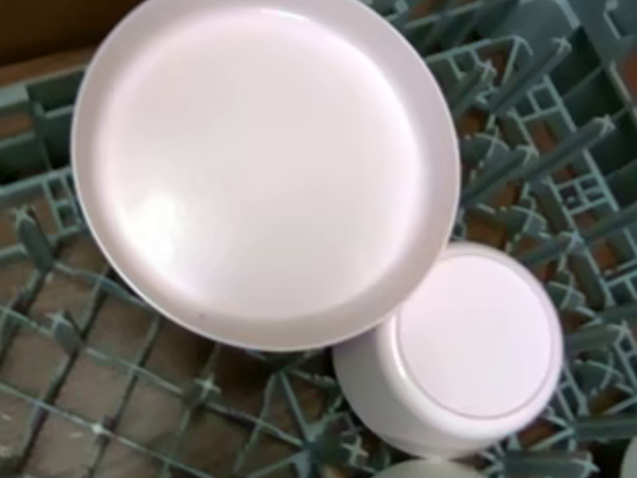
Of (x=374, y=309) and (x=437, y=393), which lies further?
(x=437, y=393)

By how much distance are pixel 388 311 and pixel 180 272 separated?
8.2cm

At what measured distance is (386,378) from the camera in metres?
0.320

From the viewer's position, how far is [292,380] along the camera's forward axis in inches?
15.37

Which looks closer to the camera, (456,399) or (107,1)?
(456,399)

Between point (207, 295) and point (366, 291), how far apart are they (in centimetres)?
6.4

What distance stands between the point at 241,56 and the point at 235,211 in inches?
2.70

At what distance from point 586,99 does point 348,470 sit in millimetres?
294

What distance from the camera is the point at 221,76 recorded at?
0.280 meters

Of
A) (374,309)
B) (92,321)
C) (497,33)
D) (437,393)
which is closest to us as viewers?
(374,309)

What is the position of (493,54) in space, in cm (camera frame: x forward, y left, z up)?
(49.9, -12.3, 13.2)

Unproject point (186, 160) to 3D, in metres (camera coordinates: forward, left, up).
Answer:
(0.268, 0.054, 0.032)

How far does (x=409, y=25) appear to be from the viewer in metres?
0.422

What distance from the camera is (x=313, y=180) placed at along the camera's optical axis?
11.02 inches

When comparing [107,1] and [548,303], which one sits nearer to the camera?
[548,303]

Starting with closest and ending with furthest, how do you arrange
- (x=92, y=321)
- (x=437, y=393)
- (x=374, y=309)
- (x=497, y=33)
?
1. (x=374, y=309)
2. (x=437, y=393)
3. (x=92, y=321)
4. (x=497, y=33)

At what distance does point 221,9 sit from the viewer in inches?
11.19

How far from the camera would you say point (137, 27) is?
0.267m

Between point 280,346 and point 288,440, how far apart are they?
15.0 centimetres

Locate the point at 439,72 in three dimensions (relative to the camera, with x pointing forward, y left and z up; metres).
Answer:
(0.482, -0.083, 0.115)

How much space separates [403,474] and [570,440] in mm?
149

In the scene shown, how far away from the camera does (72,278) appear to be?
37.5cm

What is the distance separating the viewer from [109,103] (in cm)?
26.2
